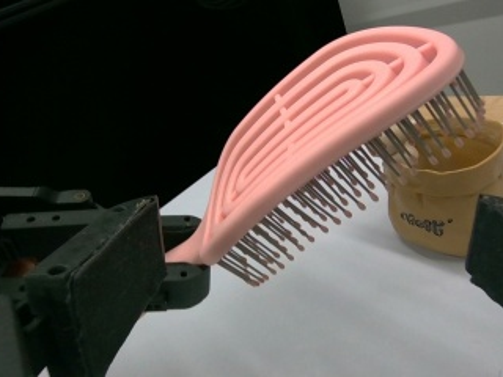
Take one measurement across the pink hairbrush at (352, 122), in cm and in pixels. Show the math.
Real size ≈ 12.5 cm
Edges: (195, 231), (459, 50)
Apparent size = sqrt((459 - 195)^2 + (231 - 50)^2) = 320 px
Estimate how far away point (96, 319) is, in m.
0.07
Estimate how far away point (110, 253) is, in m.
0.07
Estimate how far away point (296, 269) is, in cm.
29.4
